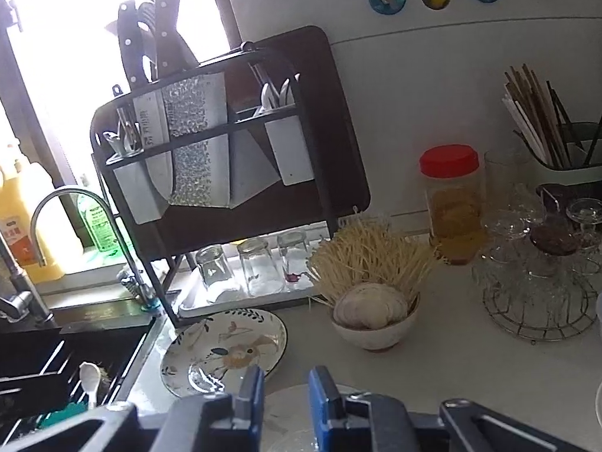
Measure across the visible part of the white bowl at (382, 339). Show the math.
Real size ≈ 8.6 cm
Edge pixels: (341, 336), (413, 325)
Size in the image = √((413 - 341)² + (336 - 325)²) = 73 px
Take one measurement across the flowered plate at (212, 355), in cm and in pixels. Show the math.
Real size ≈ 18.1 cm
Edge pixels: (166, 387), (280, 319)
Size in the image = √((280 - 166)² + (387 - 319)²) = 133 px
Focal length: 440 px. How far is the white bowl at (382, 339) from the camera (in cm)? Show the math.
Distance = focal length × real size / size in the image = 440 × 8.6 / 73 = 51.8 cm
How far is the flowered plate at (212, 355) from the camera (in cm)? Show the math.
Distance = focal length × real size / size in the image = 440 × 18.1 / 133 = 59.9 cm
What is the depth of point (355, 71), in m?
0.61
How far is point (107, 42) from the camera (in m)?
0.72
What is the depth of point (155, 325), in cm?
72.8
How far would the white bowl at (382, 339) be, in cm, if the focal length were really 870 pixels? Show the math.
Distance = focal length × real size / size in the image = 870 × 8.6 / 73 = 102.5 cm
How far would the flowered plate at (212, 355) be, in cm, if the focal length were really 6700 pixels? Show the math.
Distance = focal length × real size / size in the image = 6700 × 18.1 / 133 = 911.8 cm
